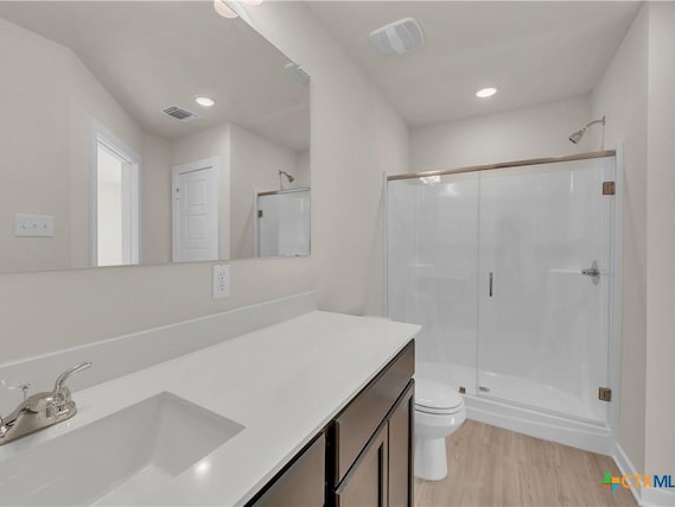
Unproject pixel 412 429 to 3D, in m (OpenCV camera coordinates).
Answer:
(0.28, 0.68, 1.25)

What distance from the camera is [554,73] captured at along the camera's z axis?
7.75 ft

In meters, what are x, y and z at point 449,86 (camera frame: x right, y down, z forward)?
(0.85, -1.29, 2.51)

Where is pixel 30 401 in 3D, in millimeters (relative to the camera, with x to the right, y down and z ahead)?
(-548, 264, 540)

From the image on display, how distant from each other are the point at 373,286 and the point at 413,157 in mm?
1665

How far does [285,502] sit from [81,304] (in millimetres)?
639

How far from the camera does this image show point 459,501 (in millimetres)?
1544

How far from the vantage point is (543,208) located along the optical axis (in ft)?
7.63

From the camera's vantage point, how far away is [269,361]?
911 mm

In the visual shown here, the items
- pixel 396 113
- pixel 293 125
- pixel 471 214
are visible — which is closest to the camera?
pixel 293 125

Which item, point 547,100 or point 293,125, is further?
point 547,100

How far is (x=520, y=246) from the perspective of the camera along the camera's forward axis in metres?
2.40

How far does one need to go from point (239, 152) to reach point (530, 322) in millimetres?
2300

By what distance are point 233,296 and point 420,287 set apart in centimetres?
187

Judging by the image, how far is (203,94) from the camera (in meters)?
1.08

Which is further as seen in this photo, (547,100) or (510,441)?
(547,100)

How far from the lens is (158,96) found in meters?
0.94

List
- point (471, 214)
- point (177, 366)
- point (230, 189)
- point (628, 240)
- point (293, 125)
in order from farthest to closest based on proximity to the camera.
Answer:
point (471, 214), point (628, 240), point (293, 125), point (230, 189), point (177, 366)

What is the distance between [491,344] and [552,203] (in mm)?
1101

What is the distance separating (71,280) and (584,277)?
2.70 metres

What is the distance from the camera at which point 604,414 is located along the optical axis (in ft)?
6.67

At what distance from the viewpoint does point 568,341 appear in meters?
2.26

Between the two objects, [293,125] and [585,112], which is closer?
[293,125]
